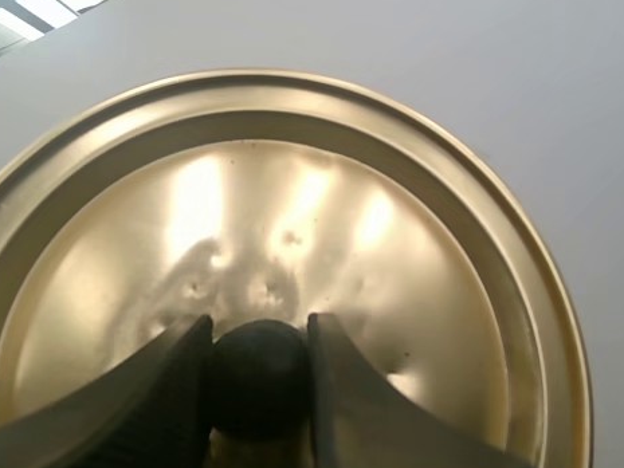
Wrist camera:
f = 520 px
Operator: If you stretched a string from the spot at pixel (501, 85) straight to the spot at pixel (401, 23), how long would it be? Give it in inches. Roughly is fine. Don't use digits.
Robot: Three inches.
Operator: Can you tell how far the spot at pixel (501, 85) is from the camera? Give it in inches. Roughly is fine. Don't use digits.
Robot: Twelve inches.
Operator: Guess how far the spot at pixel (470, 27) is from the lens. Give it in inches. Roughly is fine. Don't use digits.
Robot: Twelve inches.
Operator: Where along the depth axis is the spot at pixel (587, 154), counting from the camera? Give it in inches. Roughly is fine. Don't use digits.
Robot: Eleven inches.
